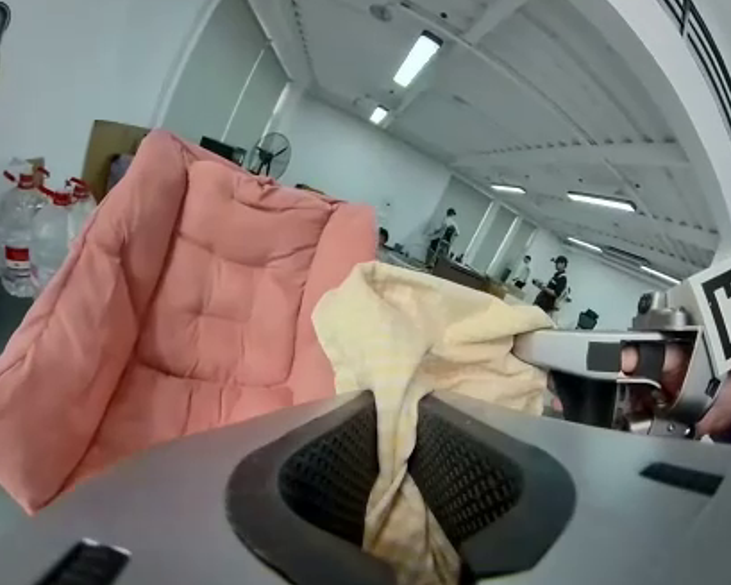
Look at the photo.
Quick one: the surface at [345, 194] nearer the lens than the surface at [542, 158]?
[1] No [2] Yes
-> [1] No
Along the viewing direction, how far away is the surface at [361, 174]?
[1] 466 centimeters [2] 285 centimeters [3] 107 centimeters [4] 175 centimeters
-> [1] 466 centimeters
Seen from the camera, which is farther off, the surface at [324, 163] or the surface at [617, 167]?
[1] the surface at [324, 163] [2] the surface at [617, 167]
-> [1] the surface at [324, 163]
What is the depth value of the surface at [181, 279]?
[1] 36 centimeters [2] 23 centimeters [3] 57 centimeters
-> [3] 57 centimeters
